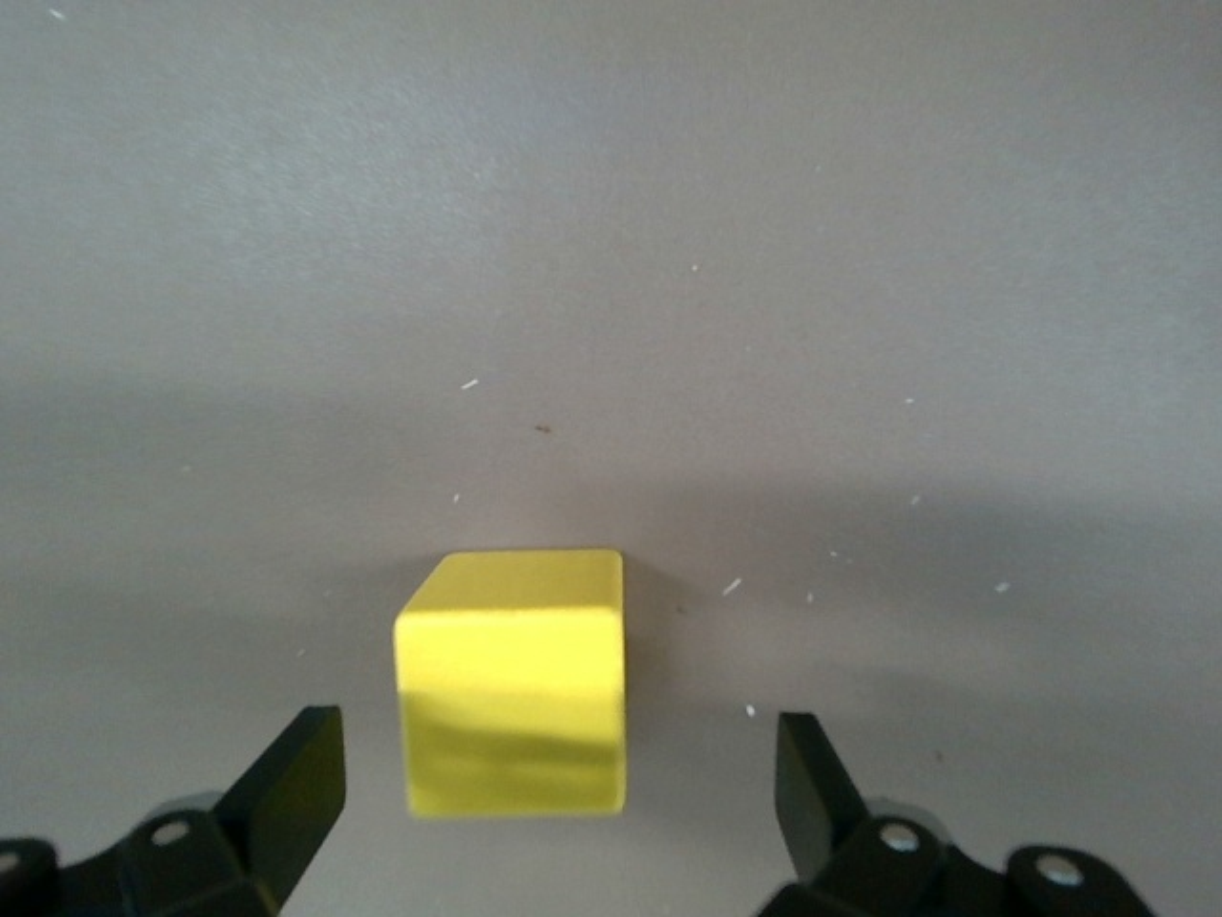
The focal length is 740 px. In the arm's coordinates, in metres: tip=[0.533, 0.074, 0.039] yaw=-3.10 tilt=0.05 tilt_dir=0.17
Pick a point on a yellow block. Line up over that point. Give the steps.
Yellow block: at (512, 682)
Going straight down, the gripper lands at: (567, 730)
Gap right in the picture ≈ -0.010 m
Gap up in the picture ≈ 0.013 m
Picture right, in the arm's axes = (cos(yaw), sin(yaw)) = (cos(-3.10), sin(-3.10)) = (-0.999, -0.042)
Picture up, in the arm's axes = (-sin(yaw), cos(yaw)) = (0.042, -0.999)
Move = gap right × picture right + gap up × picture up = -0.010 × (-0.999, -0.042) + 0.013 × (0.042, -0.999) = (0.011, -0.013) m
Goal = tip + move = (0.533, 0.074) + (0.011, -0.013) = (0.544, 0.061) m
Length of the move = √(0.011² + (-0.013)²) = 0.017 m
Already lined up (within 0.02 m)? 0.017 < 0.02, so yes
